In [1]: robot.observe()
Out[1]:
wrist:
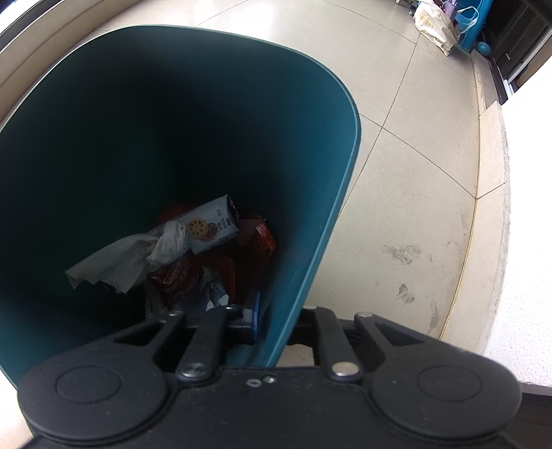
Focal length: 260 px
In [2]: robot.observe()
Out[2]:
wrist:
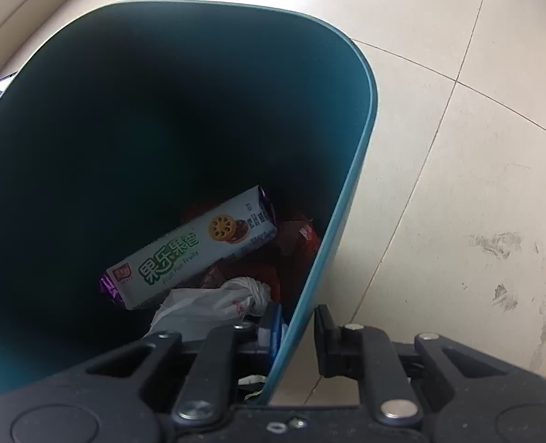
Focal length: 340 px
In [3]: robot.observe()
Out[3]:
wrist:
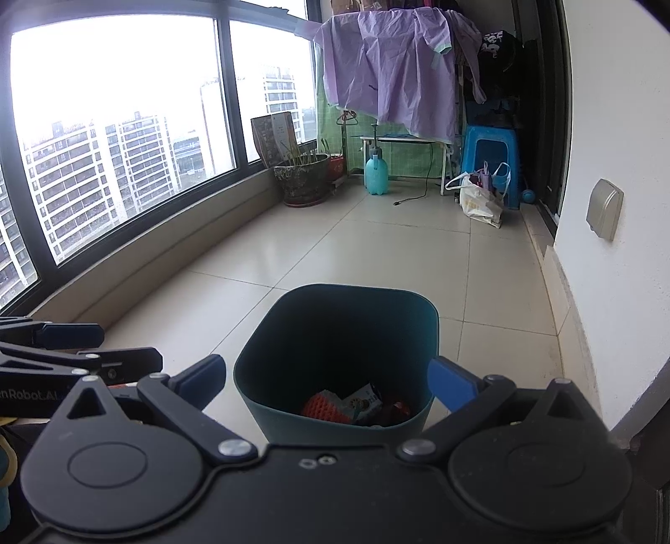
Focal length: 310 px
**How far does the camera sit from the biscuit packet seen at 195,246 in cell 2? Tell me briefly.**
That's 12.3 inches.

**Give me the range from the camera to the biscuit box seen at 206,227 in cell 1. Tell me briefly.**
It's roughly 11.1 inches from the lens.

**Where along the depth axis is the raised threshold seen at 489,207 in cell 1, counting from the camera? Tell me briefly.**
15.6 inches.

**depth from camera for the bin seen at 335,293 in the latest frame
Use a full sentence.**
The bin seen at 335,293 in the latest frame sits about 18.3 inches away.

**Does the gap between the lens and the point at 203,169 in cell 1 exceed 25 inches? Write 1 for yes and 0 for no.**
0

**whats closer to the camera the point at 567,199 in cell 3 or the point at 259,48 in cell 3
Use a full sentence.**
It looks like the point at 567,199 in cell 3 is nearer.

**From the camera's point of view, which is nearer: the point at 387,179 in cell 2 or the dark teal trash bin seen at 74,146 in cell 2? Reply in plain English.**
Looks like the dark teal trash bin seen at 74,146 in cell 2.

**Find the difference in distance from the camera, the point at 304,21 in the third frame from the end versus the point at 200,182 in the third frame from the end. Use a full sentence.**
The point at 304,21 in the third frame from the end is 11.8 inches farther back.

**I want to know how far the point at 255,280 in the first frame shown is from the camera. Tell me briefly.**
Estimated at 12.3 inches.

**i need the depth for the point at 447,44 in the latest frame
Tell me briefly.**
41.5 inches, roughly.

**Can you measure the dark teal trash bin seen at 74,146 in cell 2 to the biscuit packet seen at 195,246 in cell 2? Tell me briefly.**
Looks like 5.6 inches.

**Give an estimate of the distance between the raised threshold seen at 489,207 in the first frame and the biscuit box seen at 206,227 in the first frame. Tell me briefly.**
Approximately 21.3 inches.

